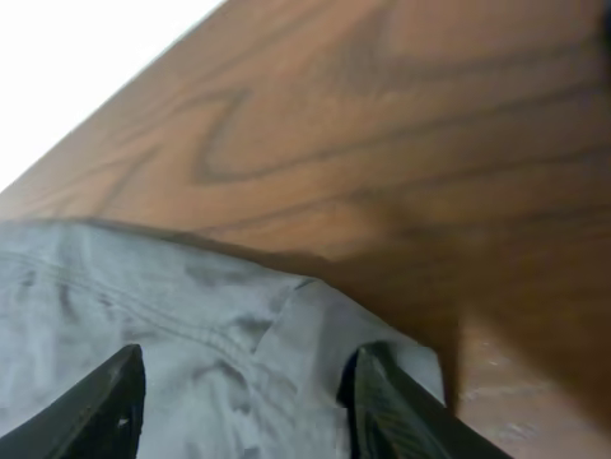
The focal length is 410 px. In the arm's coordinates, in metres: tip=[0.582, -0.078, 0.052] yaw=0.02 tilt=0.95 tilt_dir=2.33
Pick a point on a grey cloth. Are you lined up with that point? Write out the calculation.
Grey cloth: at (78, 288)
Where the gripper would land if lowered straight down: (371, 361)
Gap right in the image ≈ -0.211 m
Gap up in the image ≈ 0.032 m
Image right, in the arm's axes = (cos(yaw), sin(yaw)) = (cos(0.02), sin(0.02)) = (1.000, 0.020)
Image up, in the arm's axes = (-sin(yaw), cos(yaw)) = (-0.020, 1.000)
Move = gap right × image right + gap up × image up = -0.211 × (1.000, 0.020) + 0.032 × (-0.020, 1.000) = (-0.212, 0.028) m
New position = tip + move = (0.582, -0.078) + (-0.212, 0.028) = (0.370, -0.050) m
Length of the move = √((-0.212)² + 0.028²) = 0.214 m
Lined up (within 0.02 m)? 0.214 ≥ 0.02, so no
